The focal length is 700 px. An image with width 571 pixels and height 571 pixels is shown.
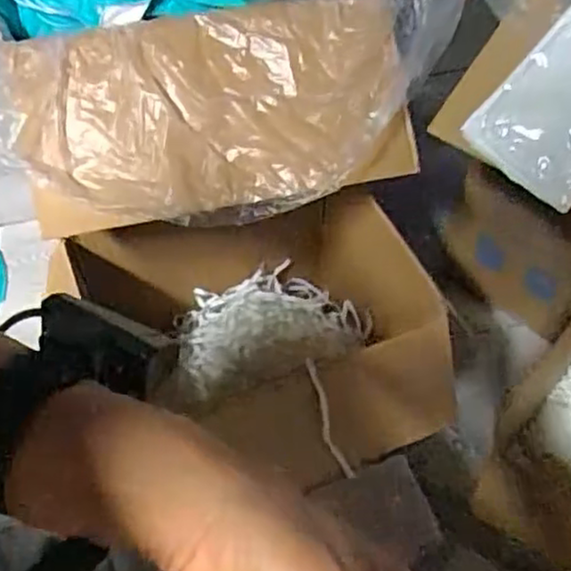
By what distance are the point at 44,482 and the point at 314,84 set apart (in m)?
0.498

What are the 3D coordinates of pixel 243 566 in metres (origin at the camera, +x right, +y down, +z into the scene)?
(-0.016, 0.104, 0.265)

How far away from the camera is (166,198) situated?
0.641m

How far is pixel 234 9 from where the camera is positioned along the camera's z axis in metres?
0.683

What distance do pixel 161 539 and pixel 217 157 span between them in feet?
1.474

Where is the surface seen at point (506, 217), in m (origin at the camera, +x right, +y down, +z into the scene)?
(0.290, -0.090, 0.924)

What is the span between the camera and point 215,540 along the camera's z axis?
0.882 ft

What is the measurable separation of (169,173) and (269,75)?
0.144m

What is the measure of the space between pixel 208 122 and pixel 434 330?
11.78 inches

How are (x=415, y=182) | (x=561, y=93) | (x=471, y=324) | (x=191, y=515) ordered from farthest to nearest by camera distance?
(x=471, y=324) > (x=415, y=182) > (x=561, y=93) > (x=191, y=515)

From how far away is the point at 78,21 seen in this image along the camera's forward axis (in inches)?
27.61

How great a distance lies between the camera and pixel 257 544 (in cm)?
26.2

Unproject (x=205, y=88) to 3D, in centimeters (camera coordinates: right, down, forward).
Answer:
(-7.9, -19.5, 67.7)

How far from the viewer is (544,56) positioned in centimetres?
66.1

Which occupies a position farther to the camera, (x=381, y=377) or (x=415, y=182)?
(x=415, y=182)

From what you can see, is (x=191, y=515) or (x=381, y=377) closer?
(x=191, y=515)

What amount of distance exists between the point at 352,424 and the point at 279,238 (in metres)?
0.305

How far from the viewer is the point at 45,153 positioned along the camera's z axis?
653 mm

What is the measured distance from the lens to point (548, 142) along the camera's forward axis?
654 mm

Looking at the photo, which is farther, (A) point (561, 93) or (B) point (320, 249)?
(B) point (320, 249)

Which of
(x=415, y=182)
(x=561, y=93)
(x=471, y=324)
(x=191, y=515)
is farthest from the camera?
(x=471, y=324)

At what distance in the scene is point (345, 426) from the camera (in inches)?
29.18

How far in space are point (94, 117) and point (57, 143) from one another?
4.4cm
